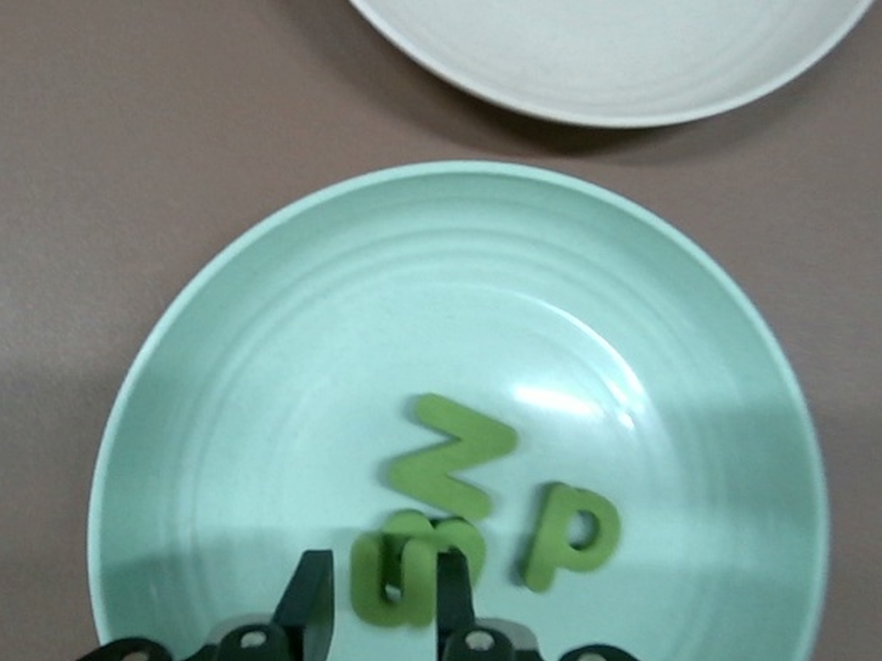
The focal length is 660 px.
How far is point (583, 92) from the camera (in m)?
0.20
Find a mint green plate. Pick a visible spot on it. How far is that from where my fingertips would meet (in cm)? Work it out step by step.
Where the fingertips would meet: pixel (383, 609), depth ≈ 16.4 cm
Mint green plate: pixel (216, 388), depth ≈ 18.3 cm
Forward = object depth - fingertip depth = 18.3 - 16.4 = 1.9 cm
Right of the fingertips ≈ -4.7 cm
Down from the fingertips ≈ -5.5 cm
Straight-line distance = √(forward² + right² + down²) = √(1.9² + (-4.7)² + (-5.5)²) = 7.5 cm
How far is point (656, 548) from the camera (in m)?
0.20
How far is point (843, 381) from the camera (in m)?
0.21
